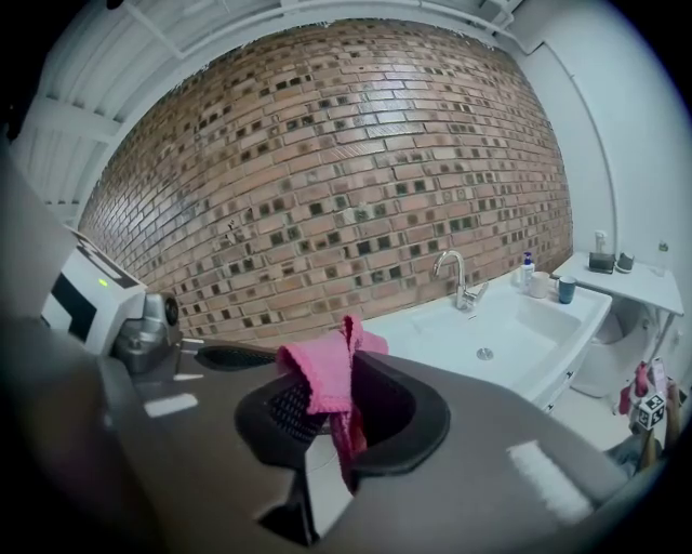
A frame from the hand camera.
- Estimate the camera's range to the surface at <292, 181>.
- Roughly 523 millimetres
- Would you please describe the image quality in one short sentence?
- The view is evenly lit but strongly curved by a fisheye lens, with dark corners and slightly soft detail.
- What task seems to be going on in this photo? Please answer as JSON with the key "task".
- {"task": "holding a cloth with a gripper near a sink, perhaps for cleaning or wiping"}
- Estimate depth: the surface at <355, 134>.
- Roughly 490 millimetres
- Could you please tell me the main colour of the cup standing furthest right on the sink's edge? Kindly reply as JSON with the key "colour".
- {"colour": "blue"}
